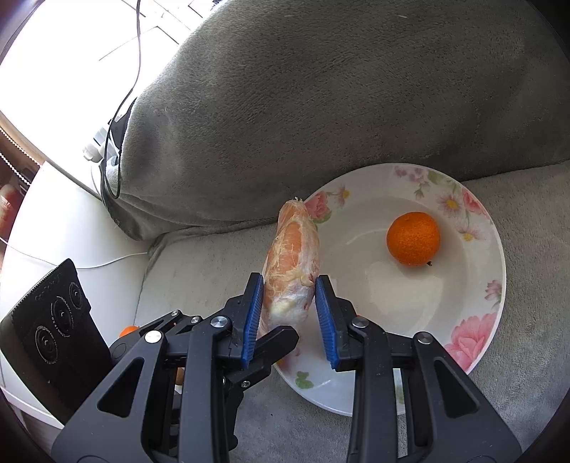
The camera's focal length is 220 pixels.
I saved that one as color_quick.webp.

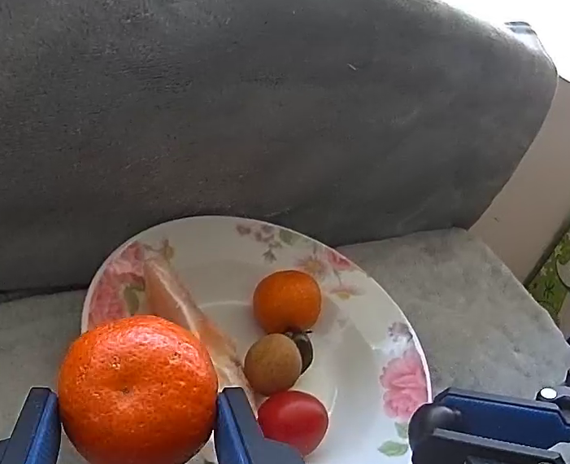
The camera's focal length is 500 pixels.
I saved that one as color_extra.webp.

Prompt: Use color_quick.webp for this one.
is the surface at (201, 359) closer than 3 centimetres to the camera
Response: No.

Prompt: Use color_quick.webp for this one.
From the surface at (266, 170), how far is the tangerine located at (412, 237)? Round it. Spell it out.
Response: Twelve centimetres.

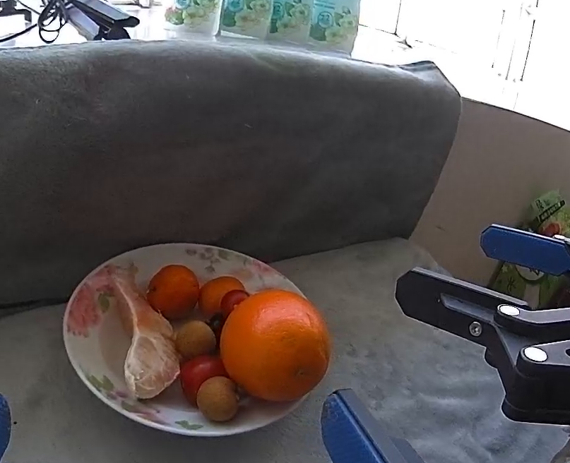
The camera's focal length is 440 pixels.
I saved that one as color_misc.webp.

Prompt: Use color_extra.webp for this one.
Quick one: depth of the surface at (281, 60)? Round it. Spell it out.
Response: Twenty-three centimetres.

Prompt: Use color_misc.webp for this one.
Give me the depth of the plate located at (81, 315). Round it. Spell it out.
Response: Twenty-six centimetres.

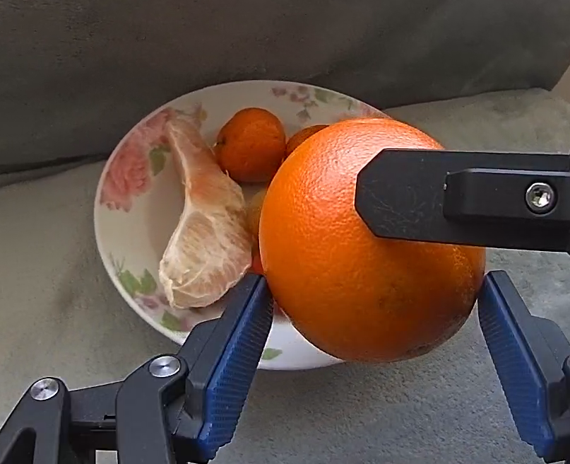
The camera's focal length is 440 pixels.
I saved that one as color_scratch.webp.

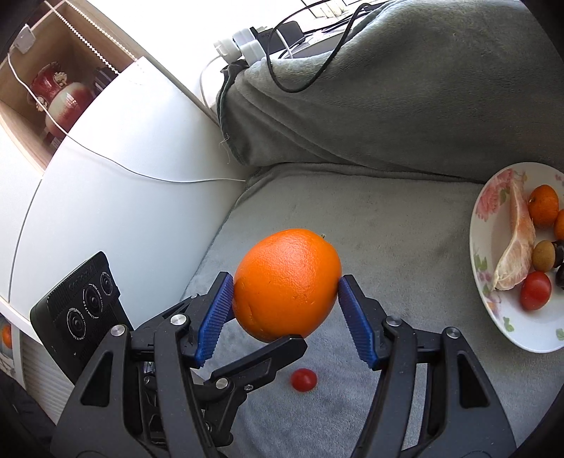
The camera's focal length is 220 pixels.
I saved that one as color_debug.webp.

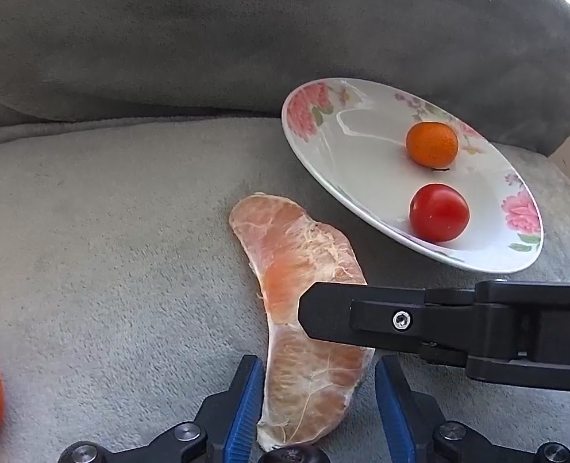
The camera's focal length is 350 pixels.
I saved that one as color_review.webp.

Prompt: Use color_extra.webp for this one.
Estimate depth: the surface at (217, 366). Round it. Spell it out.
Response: Twenty centimetres.

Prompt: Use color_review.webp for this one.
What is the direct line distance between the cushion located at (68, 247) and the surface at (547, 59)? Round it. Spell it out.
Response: Forty centimetres.

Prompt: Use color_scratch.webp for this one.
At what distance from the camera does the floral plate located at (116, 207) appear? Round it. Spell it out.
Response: Twenty centimetres.

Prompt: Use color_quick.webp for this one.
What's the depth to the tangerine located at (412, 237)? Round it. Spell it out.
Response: Twelve centimetres.

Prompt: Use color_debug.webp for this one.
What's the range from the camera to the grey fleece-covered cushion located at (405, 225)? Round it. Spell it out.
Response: Twenty-one centimetres.

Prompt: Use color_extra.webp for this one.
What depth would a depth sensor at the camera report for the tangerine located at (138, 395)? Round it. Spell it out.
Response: Ten centimetres.

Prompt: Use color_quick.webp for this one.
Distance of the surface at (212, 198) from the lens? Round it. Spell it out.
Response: Twenty-two centimetres.

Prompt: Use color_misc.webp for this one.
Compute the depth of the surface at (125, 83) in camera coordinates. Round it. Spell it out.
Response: Twenty-five centimetres.

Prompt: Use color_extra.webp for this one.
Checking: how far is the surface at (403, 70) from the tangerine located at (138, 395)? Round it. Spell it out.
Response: Twenty-five centimetres.

